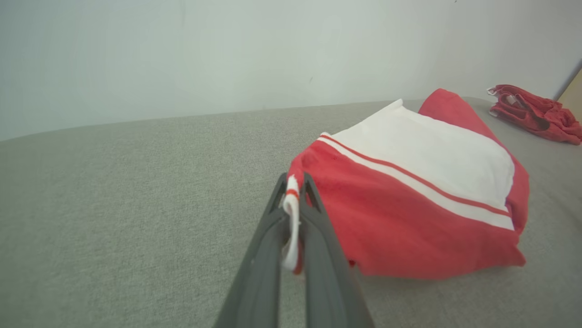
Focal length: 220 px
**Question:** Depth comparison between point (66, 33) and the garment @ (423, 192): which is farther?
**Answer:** Point (66, 33)

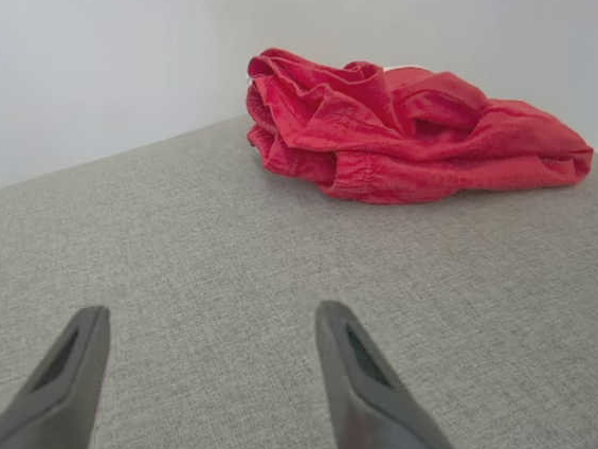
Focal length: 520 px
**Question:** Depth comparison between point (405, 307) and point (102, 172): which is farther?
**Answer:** Point (102, 172)

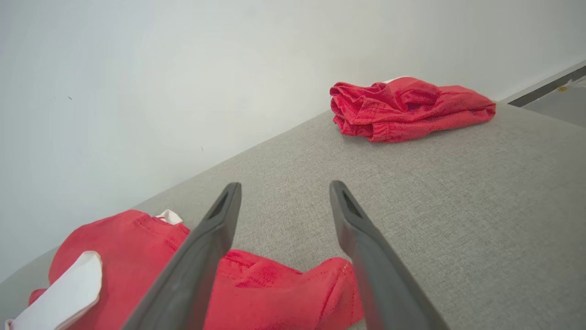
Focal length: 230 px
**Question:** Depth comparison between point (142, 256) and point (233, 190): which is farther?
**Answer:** Point (142, 256)

